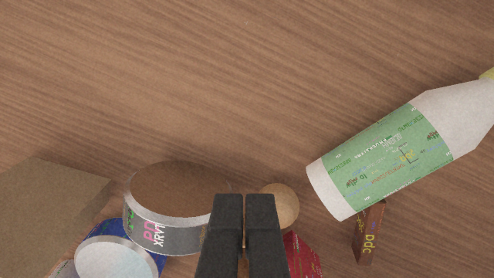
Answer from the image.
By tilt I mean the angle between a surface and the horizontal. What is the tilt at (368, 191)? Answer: 2°
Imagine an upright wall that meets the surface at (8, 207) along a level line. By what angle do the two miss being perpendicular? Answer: 90°
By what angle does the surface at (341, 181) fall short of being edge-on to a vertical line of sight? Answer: 55°
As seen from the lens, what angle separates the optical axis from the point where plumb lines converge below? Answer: 24°
